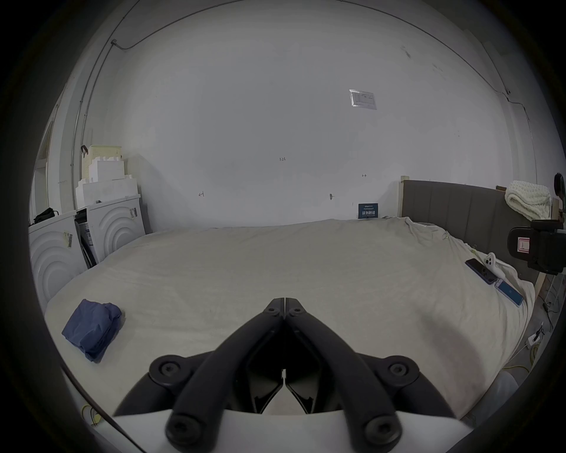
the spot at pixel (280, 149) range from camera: 43.2 inches.
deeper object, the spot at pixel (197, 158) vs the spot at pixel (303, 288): The spot at pixel (197, 158).
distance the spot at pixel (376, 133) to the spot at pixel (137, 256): 69.8 inches.
